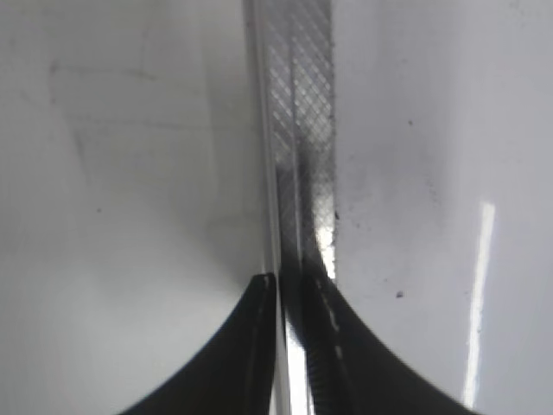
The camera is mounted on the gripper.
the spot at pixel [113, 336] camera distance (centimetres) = 12.3
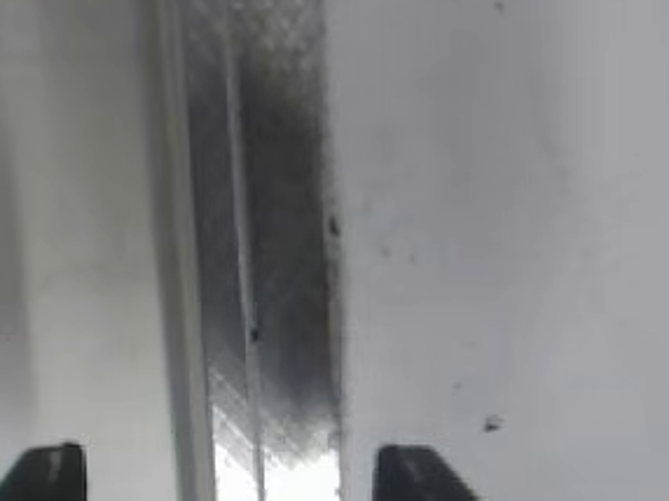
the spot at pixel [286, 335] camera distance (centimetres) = 14.2
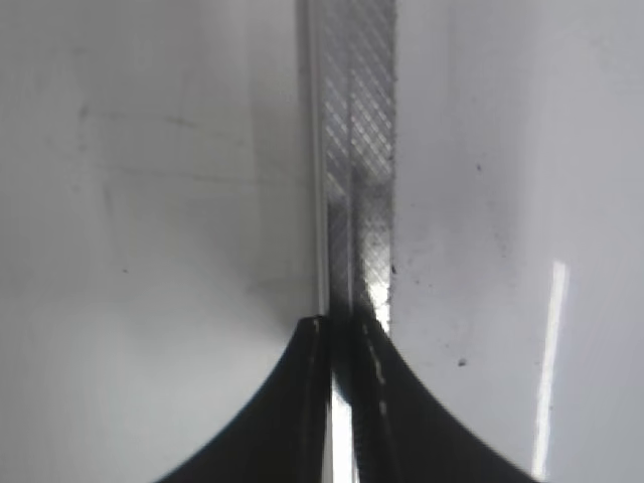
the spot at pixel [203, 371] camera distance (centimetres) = 12.4
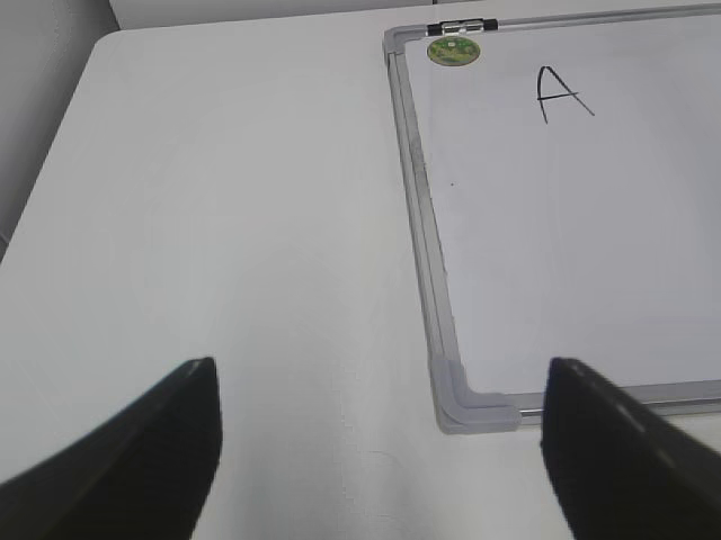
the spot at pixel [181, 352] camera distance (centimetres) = 38.5
